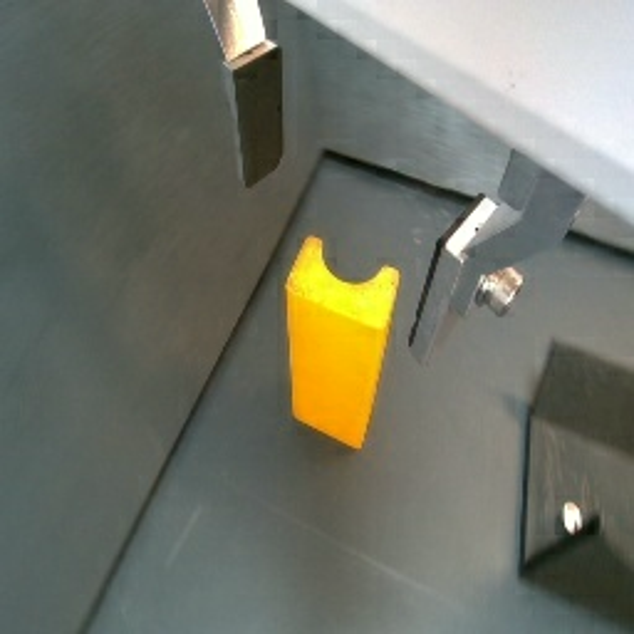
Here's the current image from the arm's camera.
Depth of the point at <533, 528> from the viewer? 0.220 m.
Which one is farther, camera-wise: the point at <139, 226> or the point at <40, 414>? The point at <139, 226>.
How far is the point at <516, 526> from me, looking through this camera? 0.227 m.
Calculate the distance from the point at <617, 412> to the point at <459, 419>. 0.093 m.
what depth is the point at <459, 419> at 0.258 m.
How far away does the point at <617, 412> sit from the point where this was shot? 0.237 m.
